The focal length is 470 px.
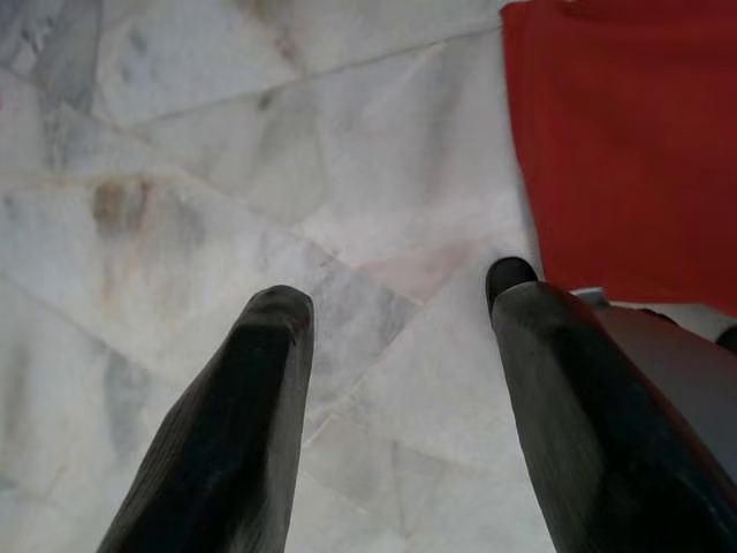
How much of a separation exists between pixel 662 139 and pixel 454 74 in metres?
0.305

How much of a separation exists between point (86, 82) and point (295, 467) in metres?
0.811

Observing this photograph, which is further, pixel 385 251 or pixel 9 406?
pixel 9 406

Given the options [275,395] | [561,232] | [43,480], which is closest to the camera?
[275,395]

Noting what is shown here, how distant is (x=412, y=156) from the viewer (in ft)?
2.056

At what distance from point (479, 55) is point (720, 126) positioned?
1.105 feet

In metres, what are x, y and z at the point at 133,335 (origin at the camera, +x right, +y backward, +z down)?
(-0.377, -0.731, 0.094)

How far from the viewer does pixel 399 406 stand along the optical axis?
658 mm

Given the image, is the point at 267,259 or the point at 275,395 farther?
the point at 267,259

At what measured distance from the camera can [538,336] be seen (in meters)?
0.077

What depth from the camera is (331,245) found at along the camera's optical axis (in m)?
0.659

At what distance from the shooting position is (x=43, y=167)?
729 millimetres

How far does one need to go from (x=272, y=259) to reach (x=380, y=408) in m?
0.264

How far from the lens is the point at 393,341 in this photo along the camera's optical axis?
2.143 feet

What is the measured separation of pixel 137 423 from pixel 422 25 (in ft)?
2.402

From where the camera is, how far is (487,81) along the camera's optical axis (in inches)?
23.63

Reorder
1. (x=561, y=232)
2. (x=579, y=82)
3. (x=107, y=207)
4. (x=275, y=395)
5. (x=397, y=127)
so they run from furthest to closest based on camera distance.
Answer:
(x=107, y=207), (x=397, y=127), (x=561, y=232), (x=579, y=82), (x=275, y=395)

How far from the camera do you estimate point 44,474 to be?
0.804 metres

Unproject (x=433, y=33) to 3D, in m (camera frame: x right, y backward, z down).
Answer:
(0.080, -0.607, -0.317)

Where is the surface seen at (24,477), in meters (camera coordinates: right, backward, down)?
(-0.610, -0.814, 0.354)

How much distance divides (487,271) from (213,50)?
1.625 ft

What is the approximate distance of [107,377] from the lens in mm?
748
